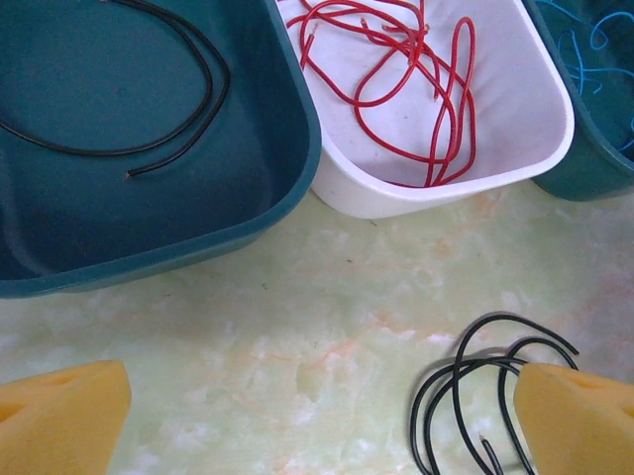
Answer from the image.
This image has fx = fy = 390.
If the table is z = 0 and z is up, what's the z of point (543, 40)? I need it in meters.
0.066 m
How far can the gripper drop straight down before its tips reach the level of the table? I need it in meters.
0.118 m
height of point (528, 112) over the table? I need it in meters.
0.045 m
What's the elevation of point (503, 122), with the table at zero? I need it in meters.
0.026 m
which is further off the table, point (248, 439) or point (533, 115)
Point (533, 115)
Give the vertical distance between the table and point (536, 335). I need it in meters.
0.000 m
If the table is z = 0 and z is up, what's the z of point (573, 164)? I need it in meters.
0.041 m
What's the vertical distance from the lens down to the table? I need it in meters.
0.215 m
